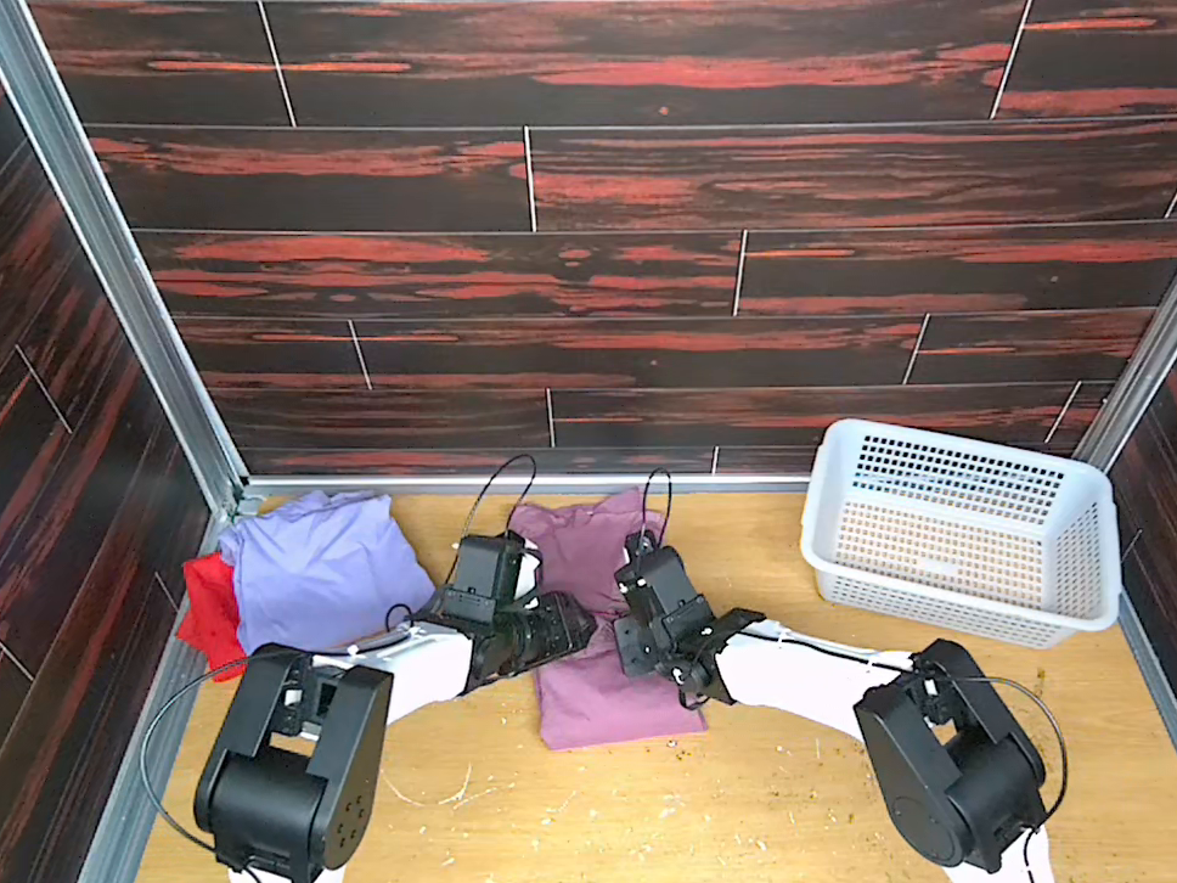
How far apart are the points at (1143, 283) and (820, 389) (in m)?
0.375
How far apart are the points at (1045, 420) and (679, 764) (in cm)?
69.6
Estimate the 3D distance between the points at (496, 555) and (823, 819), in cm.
44.1
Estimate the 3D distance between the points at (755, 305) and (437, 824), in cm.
67.7
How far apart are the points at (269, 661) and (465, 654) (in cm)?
19.8
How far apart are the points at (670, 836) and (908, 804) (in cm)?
37.7
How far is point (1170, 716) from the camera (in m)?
1.056
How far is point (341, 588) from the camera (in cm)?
104.7
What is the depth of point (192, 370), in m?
1.114
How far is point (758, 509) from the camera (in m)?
1.210
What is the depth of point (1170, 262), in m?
0.995
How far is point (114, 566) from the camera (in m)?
0.995
